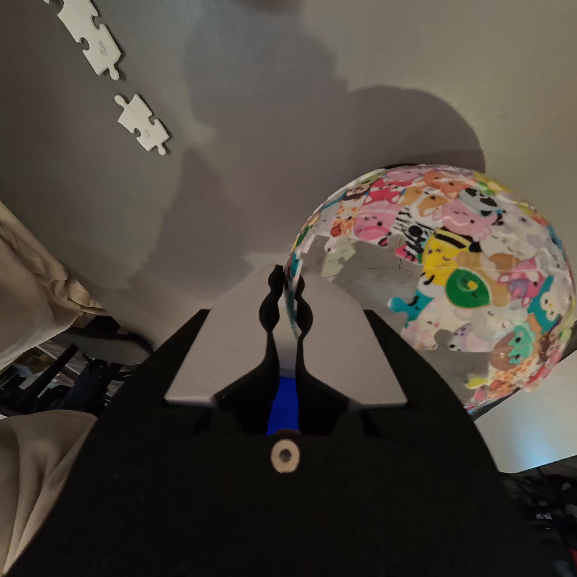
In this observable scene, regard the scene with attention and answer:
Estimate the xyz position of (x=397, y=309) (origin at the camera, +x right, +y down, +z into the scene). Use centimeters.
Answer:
(3.7, 0.7, 8.2)

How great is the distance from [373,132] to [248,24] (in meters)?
0.087

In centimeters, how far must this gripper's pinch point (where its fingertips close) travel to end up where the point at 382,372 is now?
8.5

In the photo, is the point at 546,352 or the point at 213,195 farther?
the point at 213,195

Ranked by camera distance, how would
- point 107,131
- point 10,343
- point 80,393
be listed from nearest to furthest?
point 107,131, point 10,343, point 80,393

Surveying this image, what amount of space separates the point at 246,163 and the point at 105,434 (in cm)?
17.6

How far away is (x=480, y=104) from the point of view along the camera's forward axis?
12.7cm

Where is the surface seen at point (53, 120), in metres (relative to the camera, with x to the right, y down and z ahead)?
(-0.184, -0.132, 0.189)

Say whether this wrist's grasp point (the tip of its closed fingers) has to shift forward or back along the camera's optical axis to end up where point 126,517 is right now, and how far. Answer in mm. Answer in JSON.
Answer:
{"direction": "back", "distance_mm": 102}

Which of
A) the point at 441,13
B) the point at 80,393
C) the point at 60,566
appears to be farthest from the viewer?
the point at 80,393

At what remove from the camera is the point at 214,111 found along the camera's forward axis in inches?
6.24

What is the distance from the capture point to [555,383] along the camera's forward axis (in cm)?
26.7

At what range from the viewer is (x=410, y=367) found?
0.072 m

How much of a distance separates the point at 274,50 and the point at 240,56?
2.0cm

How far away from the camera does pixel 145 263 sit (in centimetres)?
29.1

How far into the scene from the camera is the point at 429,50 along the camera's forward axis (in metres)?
0.118

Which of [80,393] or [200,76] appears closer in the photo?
[200,76]

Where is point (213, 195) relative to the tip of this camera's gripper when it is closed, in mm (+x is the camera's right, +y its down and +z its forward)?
(-62, -68, 60)

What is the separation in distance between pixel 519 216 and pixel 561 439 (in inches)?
18.90

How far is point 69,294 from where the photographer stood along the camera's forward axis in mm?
414

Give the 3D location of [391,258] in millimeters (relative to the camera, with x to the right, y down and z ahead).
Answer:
(35, -10, 83)

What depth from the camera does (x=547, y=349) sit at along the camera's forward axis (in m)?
0.082

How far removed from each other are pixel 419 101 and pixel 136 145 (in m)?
0.197

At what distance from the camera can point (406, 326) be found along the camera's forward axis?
8.1 cm

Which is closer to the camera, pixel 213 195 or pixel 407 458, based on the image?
pixel 407 458

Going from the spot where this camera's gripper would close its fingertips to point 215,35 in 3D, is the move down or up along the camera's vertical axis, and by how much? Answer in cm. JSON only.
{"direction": "up", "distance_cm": 12.8}
